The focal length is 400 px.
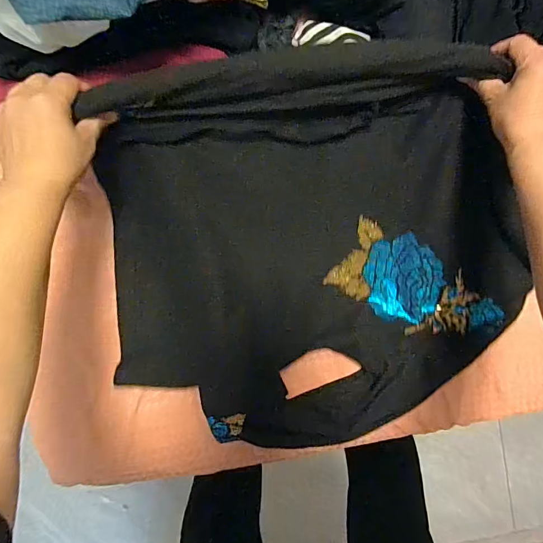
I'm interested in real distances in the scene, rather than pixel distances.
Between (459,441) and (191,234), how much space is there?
97.5 cm

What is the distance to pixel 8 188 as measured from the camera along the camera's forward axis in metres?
0.333

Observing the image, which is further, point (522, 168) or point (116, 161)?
point (116, 161)

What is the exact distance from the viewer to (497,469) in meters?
1.094

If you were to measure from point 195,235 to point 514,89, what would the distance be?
15.04 inches

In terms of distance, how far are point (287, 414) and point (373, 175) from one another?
0.327 m

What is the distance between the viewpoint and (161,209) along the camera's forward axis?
51.3cm

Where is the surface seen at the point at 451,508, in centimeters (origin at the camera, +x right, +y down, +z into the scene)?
(47.1, 60.9, 105.1)

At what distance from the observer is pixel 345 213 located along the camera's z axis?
1.649 ft

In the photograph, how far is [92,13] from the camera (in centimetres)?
31.7

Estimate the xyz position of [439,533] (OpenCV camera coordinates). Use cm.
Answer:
(43.1, 66.0, 103.6)

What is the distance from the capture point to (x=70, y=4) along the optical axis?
0.312 metres

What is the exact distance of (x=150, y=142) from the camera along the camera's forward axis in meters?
0.466

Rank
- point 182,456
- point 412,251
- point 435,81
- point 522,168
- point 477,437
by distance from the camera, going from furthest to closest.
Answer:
point 477,437, point 182,456, point 412,251, point 435,81, point 522,168

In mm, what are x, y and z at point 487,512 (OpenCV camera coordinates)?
(568, 625, 1054)

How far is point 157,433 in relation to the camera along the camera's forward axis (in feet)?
1.828

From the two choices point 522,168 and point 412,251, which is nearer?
point 522,168

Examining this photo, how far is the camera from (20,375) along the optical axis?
29.3 centimetres

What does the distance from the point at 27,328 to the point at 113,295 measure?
256mm

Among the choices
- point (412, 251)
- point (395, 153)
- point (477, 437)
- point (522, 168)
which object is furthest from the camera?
point (477, 437)

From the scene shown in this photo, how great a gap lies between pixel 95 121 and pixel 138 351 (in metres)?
0.296

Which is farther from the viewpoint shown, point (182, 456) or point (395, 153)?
point (182, 456)

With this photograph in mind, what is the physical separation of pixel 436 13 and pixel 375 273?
12.62 inches
